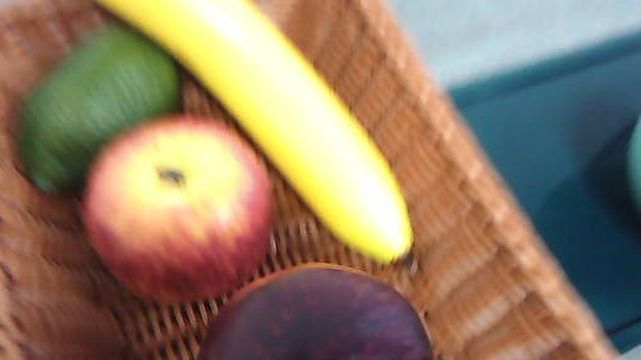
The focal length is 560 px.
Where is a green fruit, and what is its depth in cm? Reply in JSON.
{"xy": [118, 80], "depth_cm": 23.0}
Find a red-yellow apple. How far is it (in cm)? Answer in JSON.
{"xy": [179, 207], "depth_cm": 19.1}
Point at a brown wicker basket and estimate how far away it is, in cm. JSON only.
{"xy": [72, 348], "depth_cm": 20.9}
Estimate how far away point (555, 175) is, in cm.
29.7
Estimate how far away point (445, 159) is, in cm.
23.1
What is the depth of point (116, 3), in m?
0.22
